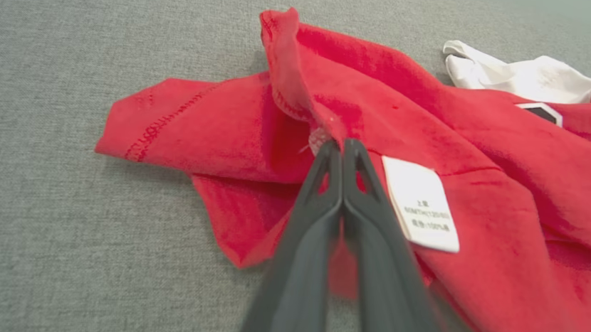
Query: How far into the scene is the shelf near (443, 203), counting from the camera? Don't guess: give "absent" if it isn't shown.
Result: absent
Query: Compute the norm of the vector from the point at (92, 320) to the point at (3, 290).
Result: 34 millimeters
